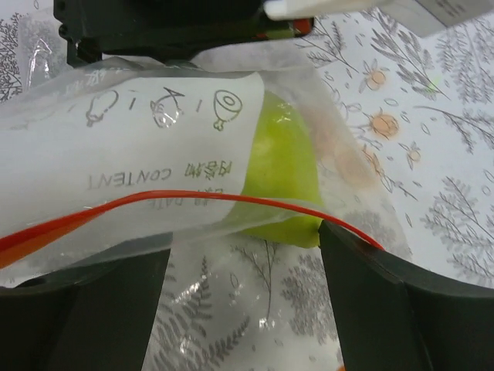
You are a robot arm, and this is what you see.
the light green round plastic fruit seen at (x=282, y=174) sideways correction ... 1.6cm to the right
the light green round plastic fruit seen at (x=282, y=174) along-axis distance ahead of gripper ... 0.7cm
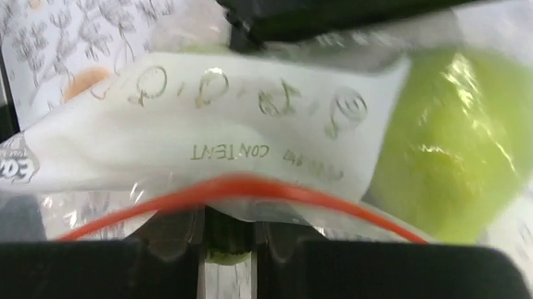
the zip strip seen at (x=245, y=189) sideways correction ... 0.4cm to the right
